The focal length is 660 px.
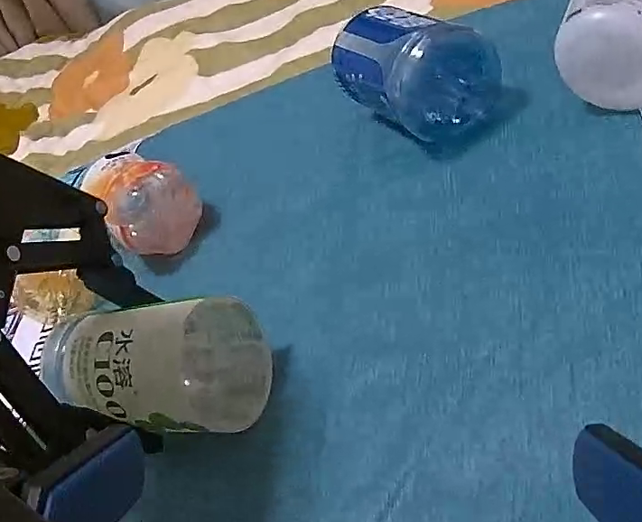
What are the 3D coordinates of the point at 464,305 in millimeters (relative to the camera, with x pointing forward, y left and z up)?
(295, -64, -20)

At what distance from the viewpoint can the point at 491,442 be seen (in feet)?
0.803

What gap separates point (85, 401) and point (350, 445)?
0.430 ft

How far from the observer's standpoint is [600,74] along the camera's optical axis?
0.994 feet

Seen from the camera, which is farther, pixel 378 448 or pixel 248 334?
pixel 248 334

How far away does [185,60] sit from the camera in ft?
3.801

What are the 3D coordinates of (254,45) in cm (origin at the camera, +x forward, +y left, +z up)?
(106.5, 11.1, 35.3)

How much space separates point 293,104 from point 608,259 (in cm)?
28.7

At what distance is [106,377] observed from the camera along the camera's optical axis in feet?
0.974

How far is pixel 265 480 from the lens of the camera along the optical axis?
0.287 metres

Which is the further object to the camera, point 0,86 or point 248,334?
point 0,86

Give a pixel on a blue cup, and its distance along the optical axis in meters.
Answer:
[416, 75], 0.336 meters

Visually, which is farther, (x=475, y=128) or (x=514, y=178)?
(x=475, y=128)

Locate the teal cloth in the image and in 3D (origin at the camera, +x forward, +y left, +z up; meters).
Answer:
(479,305), at (0.291, -0.070, -0.020)

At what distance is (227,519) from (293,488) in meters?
0.035

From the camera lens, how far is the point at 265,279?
377mm

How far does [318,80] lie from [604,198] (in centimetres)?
26.6

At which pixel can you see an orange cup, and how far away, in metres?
(150,201), 0.408 metres

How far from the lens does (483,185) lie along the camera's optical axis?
1.101 ft

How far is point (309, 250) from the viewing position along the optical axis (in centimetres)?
37.3
